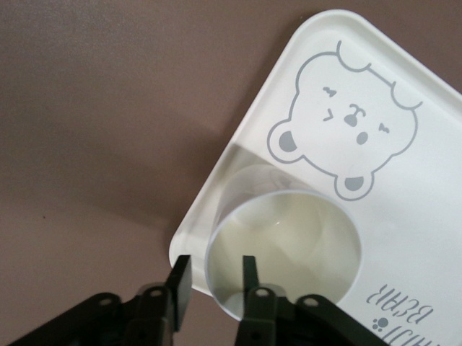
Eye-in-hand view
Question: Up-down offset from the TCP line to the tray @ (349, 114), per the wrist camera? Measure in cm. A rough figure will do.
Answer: Up 10cm

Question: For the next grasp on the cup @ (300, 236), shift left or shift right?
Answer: Right

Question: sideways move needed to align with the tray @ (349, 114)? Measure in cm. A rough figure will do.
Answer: Right 9cm

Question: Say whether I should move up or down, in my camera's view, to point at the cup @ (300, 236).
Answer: Up

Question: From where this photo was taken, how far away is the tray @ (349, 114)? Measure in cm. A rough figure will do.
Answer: 20cm

